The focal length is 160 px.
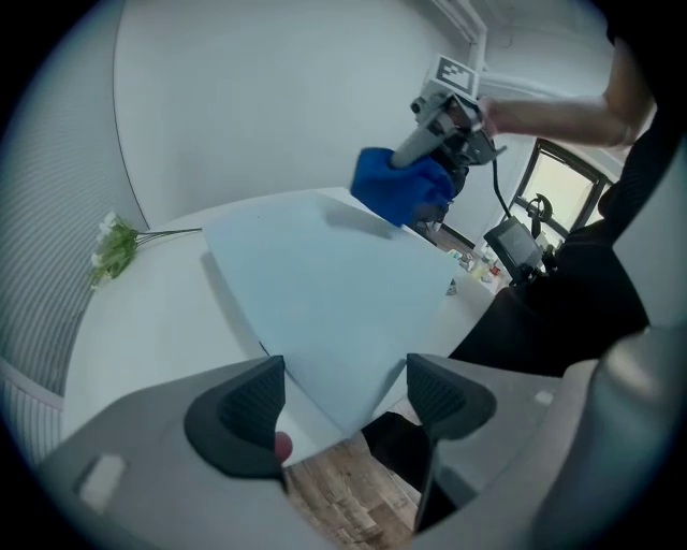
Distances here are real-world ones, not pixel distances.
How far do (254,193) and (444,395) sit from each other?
1.500 metres

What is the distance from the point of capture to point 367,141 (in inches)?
51.66

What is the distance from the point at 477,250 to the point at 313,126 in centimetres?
251.1

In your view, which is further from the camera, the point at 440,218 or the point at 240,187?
the point at 440,218

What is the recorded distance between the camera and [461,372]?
5.3cm

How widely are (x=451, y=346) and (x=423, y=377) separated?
0.466 feet

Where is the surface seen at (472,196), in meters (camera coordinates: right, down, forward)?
(1.770, -1.105, 1.756)

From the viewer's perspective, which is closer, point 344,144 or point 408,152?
point 408,152

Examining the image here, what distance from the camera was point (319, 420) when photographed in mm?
107

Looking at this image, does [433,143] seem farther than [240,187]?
No

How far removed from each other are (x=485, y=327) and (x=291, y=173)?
1.523 m

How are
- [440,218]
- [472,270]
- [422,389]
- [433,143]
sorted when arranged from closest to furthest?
[422,389] → [433,143] → [472,270] → [440,218]

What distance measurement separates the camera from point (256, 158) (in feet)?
3.148

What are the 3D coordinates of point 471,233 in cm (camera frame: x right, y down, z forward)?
(186.2, -61.9, 197.6)

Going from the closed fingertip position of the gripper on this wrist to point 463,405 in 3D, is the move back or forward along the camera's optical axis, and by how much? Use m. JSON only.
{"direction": "back", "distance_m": 0.070}

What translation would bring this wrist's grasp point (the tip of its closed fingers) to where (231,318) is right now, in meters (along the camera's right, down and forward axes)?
(-0.149, 0.000, 0.064)

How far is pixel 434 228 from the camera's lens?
2136 mm

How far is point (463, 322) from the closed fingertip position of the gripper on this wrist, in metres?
0.185

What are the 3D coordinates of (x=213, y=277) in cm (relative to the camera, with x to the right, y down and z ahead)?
(-20.8, 0.3, 21.4)

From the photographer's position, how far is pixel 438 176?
7.10 inches

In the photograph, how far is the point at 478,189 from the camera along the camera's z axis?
1661 millimetres

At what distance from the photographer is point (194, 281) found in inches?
7.98

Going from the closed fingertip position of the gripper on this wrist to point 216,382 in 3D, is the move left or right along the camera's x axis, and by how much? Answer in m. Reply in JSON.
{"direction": "left", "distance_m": 0.055}

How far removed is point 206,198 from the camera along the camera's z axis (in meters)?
0.904

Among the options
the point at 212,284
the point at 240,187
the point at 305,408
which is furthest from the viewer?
the point at 240,187

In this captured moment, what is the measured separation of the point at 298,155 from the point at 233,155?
1.676 feet

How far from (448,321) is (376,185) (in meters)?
0.210
